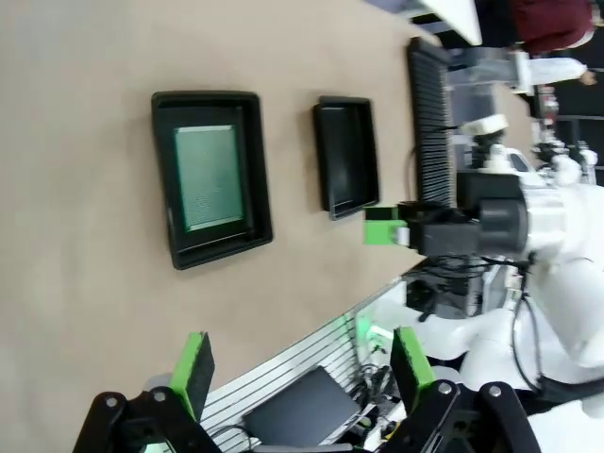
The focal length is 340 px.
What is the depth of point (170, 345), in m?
0.39
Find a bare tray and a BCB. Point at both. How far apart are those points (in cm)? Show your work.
Bare tray: pixel (345, 157), depth ≈ 57.5 cm
BCB: pixel (208, 176), depth ≈ 40.0 cm
Gap in the image plane ≈ 20.2 cm
Depth gap = 57.5 − 40.0 = 17.5 cm
Straight-line distance = √(gap in the image plane² + depth gap²) = √(20.2² + 17.5²) = 26.7 cm
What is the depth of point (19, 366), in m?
0.24
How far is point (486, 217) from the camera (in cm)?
29.9
